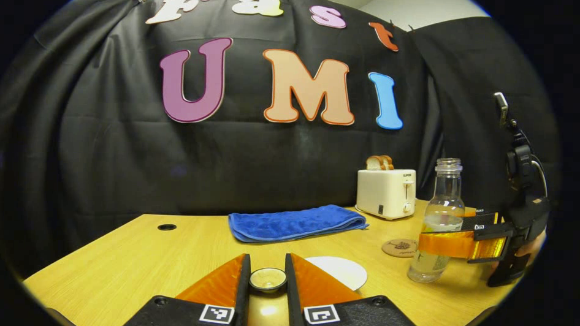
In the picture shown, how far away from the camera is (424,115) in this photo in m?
0.790

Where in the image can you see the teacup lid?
(268, 279)

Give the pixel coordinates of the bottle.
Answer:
(438,225)

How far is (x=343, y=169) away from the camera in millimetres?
689

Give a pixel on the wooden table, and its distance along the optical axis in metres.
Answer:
[122, 265], 0.187 metres

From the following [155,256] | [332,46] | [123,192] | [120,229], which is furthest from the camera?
[332,46]

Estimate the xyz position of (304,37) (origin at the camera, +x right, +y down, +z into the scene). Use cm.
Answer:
(8.0, -60.4, 67.6)

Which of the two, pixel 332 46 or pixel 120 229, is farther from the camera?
pixel 332 46

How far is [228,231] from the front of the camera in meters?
0.449

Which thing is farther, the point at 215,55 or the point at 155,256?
the point at 215,55

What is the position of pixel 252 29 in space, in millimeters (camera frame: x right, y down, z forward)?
(-132, -628, 623)

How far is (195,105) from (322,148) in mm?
450

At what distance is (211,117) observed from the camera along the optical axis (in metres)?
0.587

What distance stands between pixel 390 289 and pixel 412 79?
3.424ft

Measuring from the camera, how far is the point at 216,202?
1.934ft

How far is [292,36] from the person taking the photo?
0.661 m

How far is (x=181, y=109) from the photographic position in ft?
1.769

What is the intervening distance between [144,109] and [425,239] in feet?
2.626

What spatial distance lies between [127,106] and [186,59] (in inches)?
11.15

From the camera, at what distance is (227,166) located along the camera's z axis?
23.61 inches
